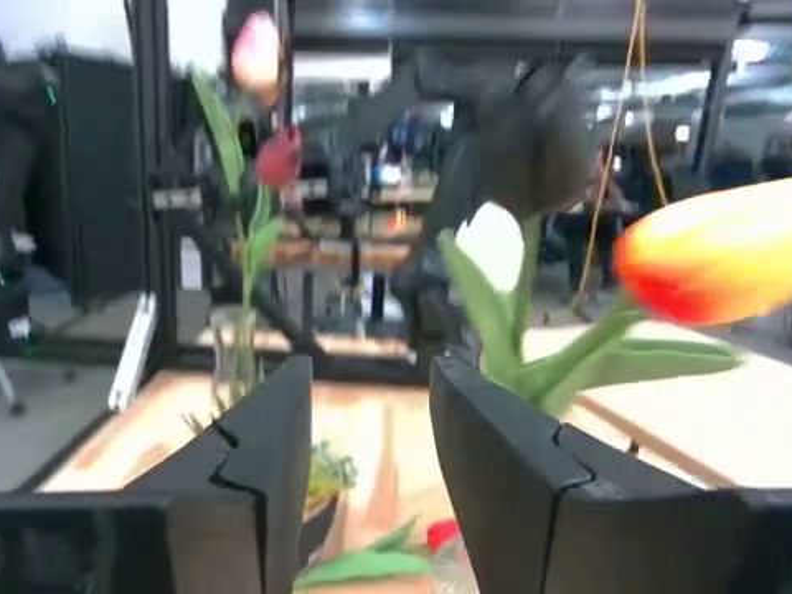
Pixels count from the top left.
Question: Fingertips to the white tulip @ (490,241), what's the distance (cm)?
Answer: 17.8

